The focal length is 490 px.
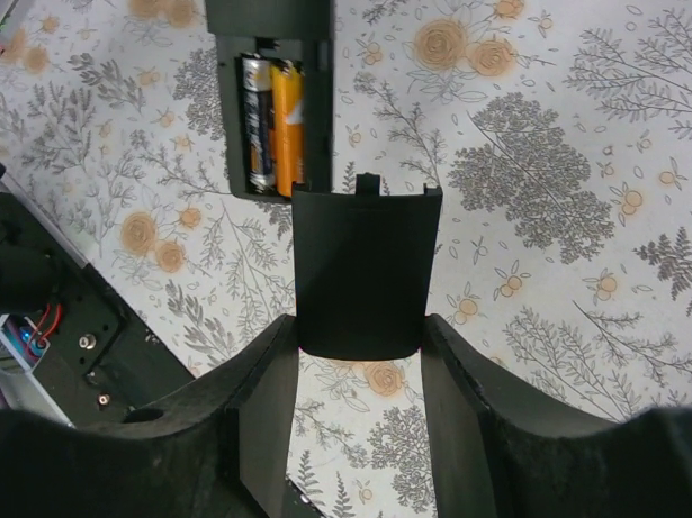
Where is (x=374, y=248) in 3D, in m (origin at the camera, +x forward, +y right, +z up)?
(0.131, 0.008, 0.003)

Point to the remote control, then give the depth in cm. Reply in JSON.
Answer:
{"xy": [269, 56], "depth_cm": 15.2}

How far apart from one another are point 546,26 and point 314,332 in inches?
12.30

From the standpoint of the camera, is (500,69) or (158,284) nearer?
(500,69)

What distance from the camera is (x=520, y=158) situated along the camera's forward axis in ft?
1.122

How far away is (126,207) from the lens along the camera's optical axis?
17.66 inches

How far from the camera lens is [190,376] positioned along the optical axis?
1.373ft

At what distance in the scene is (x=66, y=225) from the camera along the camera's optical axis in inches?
18.50

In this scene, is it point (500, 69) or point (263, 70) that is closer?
point (263, 70)

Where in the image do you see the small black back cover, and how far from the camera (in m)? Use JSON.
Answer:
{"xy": [365, 270], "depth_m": 0.133}

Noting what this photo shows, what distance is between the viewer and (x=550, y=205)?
1.097 ft

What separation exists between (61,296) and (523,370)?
40.8 cm

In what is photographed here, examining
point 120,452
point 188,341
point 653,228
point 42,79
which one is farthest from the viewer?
point 42,79

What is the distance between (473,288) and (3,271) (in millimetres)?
378

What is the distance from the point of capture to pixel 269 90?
156 millimetres

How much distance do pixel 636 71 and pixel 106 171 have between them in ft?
1.454

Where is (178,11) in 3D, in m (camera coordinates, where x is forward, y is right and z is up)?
(0.442, -0.150, 0.222)

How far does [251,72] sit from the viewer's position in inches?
6.04

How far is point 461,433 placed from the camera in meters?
0.078
